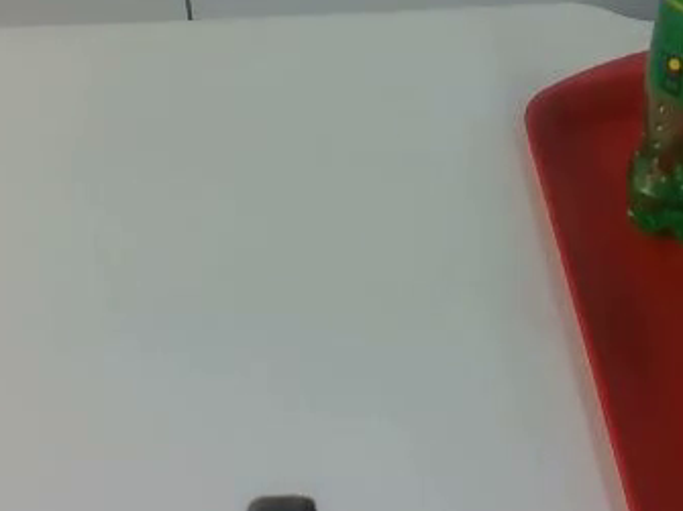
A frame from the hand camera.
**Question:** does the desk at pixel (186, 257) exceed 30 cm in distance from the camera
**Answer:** Yes

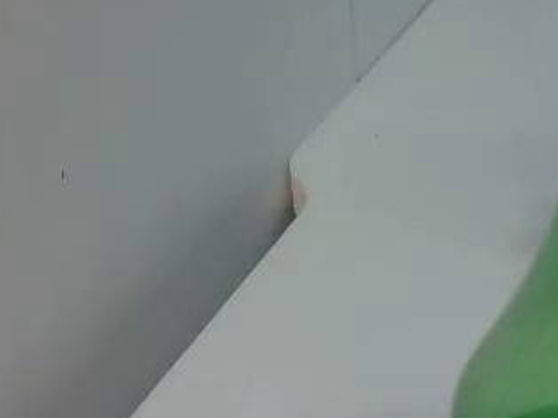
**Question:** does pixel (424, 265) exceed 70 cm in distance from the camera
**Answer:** No

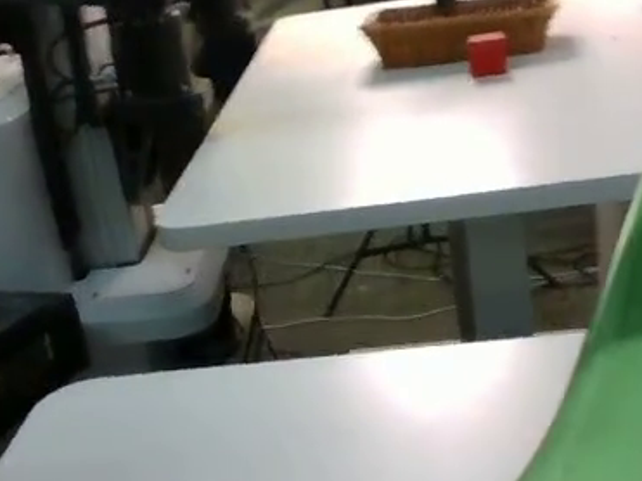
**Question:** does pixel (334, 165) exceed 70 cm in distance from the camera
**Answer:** Yes

